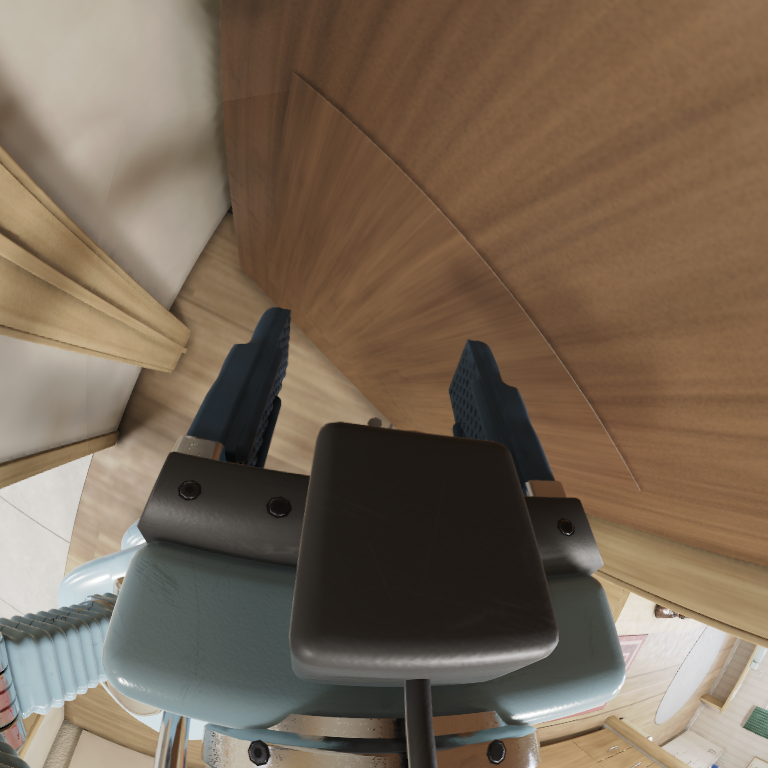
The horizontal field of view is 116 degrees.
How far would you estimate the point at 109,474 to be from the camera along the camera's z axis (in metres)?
0.944

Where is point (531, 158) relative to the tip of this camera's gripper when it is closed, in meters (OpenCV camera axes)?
(0.097, -0.129, 0.041)

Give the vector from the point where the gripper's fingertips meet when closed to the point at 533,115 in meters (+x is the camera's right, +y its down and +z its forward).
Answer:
(0.091, -0.144, 0.014)

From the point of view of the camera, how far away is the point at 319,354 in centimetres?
116.4

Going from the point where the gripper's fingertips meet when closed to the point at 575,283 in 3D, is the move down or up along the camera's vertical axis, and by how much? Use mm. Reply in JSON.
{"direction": "up", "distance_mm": 62}

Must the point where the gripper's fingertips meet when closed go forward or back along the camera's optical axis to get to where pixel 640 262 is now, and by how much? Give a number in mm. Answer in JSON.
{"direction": "forward", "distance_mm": 37}

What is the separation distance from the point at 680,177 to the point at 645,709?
13.780 ft

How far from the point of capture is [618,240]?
0.197 metres

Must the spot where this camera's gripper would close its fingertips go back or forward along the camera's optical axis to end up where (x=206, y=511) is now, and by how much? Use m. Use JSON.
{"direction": "back", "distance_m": 0.096}

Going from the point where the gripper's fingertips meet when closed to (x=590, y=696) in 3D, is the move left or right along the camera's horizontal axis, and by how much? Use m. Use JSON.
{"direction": "right", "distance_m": 0.040}

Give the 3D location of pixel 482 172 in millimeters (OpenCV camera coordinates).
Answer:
(71, -152, 237)

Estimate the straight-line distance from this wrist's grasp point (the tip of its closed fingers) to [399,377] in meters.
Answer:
0.602

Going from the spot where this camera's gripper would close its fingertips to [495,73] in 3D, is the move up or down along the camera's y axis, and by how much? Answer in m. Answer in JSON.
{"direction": "up", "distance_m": 0.168}

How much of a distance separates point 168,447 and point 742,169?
1262mm

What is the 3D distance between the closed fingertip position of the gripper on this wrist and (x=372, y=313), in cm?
45.2

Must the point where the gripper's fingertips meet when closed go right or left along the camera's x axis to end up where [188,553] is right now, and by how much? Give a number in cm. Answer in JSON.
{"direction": "left", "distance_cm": 2.9}

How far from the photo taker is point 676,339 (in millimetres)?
211

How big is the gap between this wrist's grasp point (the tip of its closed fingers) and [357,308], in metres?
0.488

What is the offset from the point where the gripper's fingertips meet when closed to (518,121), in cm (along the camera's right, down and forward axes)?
(8.5, -14.6, 2.4)
